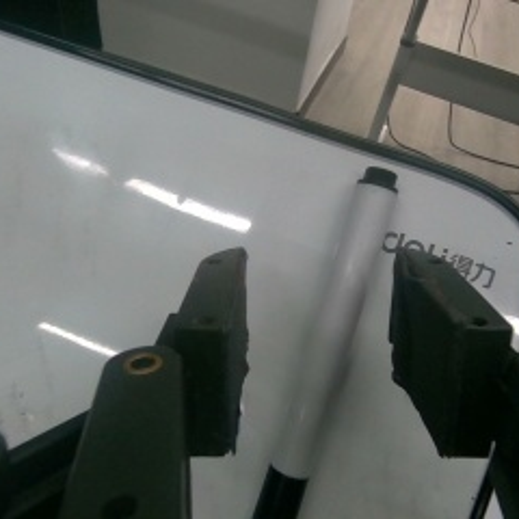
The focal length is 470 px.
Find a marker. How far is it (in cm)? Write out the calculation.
Position in the image: (325, 357)
Opposite edges: (308, 340), (350, 353)
Span in pixels = sqrt((350 - 308)**2 + (353 - 340)**2) = 44 px
Physical span ~ 1.1 cm
Depth = focal length * physical span / span in pixels = 470 * 1.1 / 44 = 11.8 cm
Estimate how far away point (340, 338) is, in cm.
11.6
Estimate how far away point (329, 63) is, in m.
1.85
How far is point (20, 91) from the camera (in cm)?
13.2
